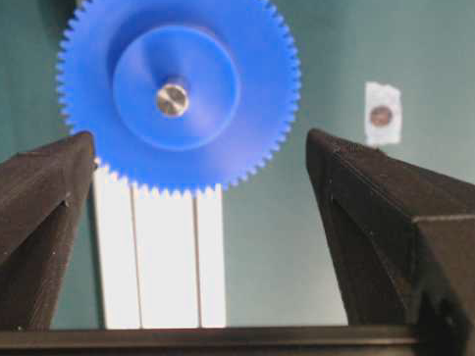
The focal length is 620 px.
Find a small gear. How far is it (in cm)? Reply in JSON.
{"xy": [178, 76], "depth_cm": 24.8}
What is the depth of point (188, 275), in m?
0.333
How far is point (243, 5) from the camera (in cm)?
24.8
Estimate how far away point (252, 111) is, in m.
0.261
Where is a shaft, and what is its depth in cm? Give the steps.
Pixel: (172, 98)
Edges: (172, 82), (172, 116)
Size in the image = 116 − 82 = 34 px
Physical size ≈ 1.3 cm
Distance from the camera = focal length × physical size ÷ size in the image = 620 × 1.3 ÷ 34 = 23.7 cm
